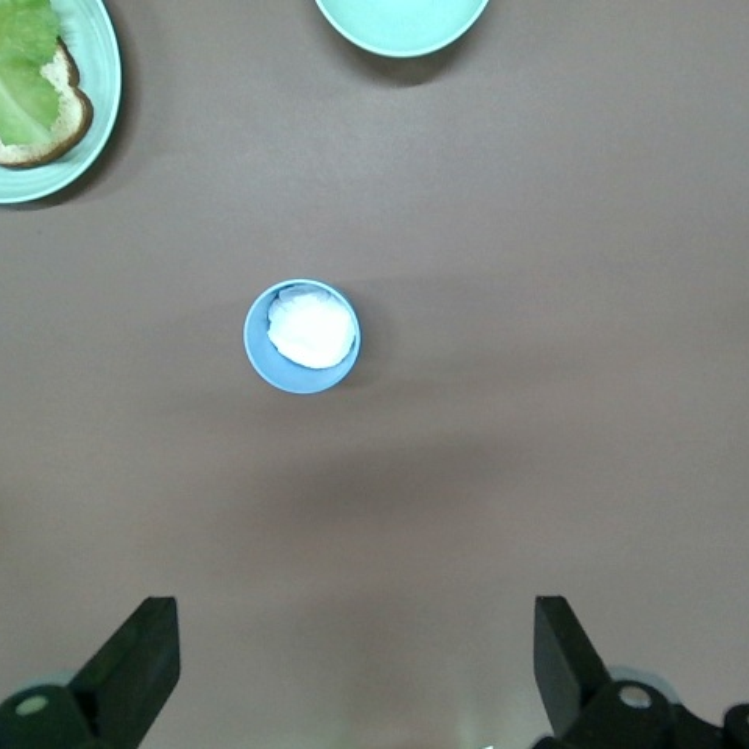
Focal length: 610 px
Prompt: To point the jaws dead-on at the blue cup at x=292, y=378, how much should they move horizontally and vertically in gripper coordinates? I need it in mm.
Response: Move 77 millimetres left and 35 millimetres up.

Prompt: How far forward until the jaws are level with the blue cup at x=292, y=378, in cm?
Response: Approx. 34 centimetres.

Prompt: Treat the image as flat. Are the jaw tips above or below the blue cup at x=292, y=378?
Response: In the image, the jaw tips are below the blue cup at x=292, y=378.

